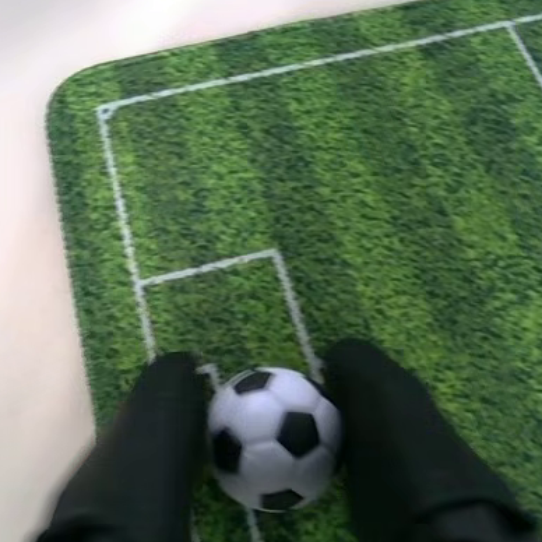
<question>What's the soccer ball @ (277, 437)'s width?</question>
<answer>Looks like 2.0 cm.</answer>
